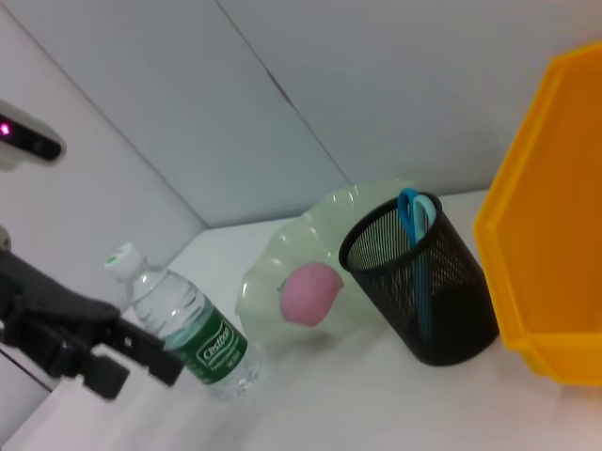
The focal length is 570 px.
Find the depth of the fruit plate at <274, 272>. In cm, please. 61.1 cm
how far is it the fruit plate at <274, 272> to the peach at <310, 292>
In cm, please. 10.5 cm
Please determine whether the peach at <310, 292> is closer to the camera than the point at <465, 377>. No
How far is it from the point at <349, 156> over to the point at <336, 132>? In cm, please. 3.5 cm
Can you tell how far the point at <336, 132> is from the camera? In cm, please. 64.4 cm
